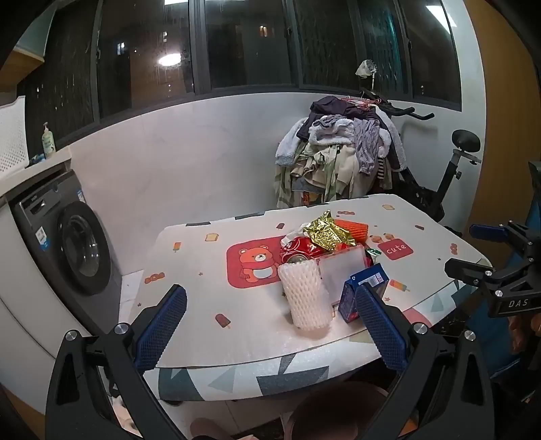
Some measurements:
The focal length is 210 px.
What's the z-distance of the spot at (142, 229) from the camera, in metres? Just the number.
1.173

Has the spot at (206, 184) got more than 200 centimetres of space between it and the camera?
no

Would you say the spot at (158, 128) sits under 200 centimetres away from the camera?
yes

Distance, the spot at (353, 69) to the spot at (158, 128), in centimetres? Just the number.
182.6

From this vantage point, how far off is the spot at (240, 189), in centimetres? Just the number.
136.9

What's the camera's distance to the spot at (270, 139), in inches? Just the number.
51.4

